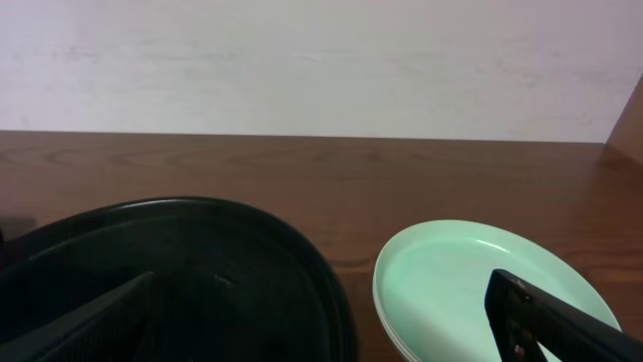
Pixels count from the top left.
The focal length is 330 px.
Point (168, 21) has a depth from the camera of fifty-one centimetres.
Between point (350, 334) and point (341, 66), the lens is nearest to point (350, 334).
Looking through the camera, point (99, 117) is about sixty centimetres away.
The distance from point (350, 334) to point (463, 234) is seventeen centimetres.
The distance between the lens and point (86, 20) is fifty-two centimetres.
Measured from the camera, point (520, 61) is fifty-three centimetres away.
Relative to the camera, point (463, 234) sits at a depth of thirty-four centimetres.
